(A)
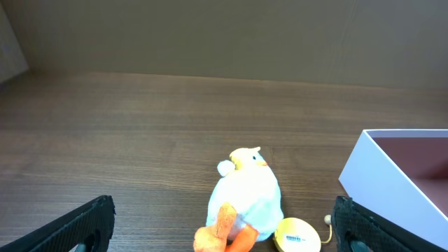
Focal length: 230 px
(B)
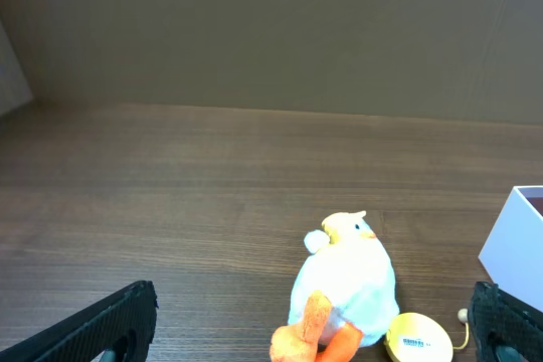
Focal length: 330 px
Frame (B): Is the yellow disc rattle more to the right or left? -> right
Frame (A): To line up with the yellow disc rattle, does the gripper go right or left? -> right
